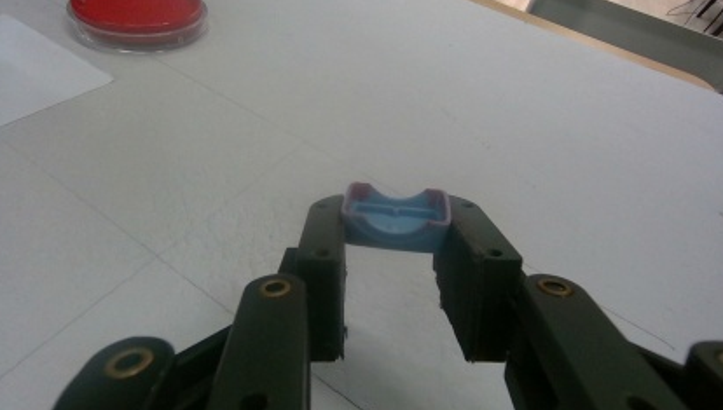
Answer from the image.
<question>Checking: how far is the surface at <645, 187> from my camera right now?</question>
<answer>23.0 cm from the camera.</answer>
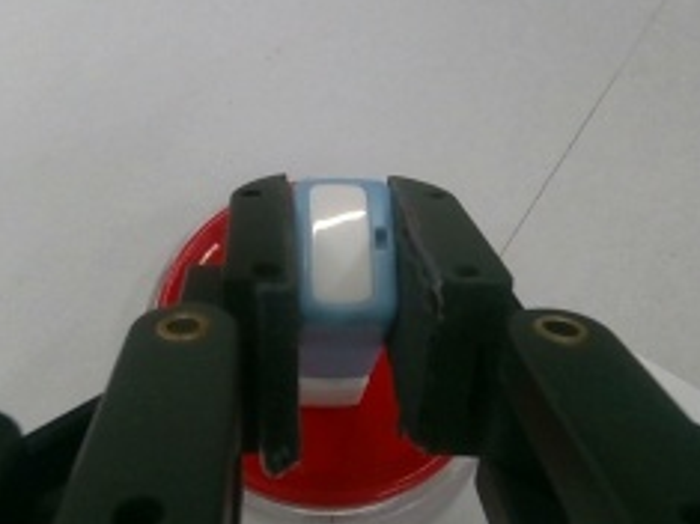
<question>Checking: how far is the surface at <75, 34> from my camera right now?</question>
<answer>18.8 cm from the camera.</answer>
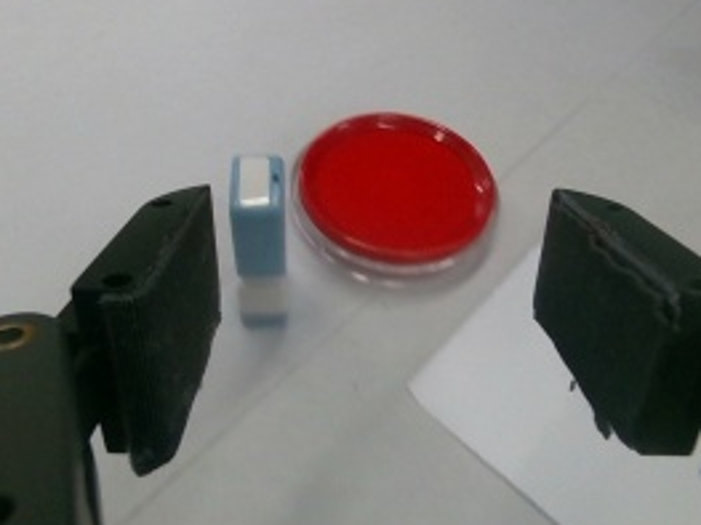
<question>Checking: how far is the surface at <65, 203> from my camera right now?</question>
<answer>22.0 cm from the camera.</answer>
